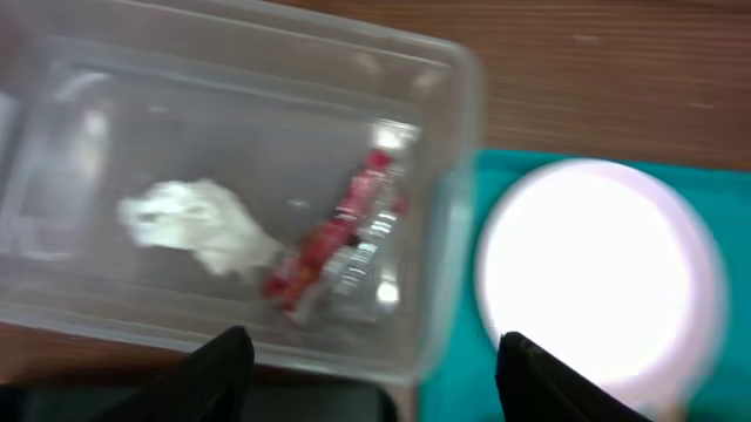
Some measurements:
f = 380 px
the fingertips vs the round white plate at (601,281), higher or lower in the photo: lower
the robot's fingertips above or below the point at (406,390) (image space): above
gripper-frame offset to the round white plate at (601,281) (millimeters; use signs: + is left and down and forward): -181, 113, 180
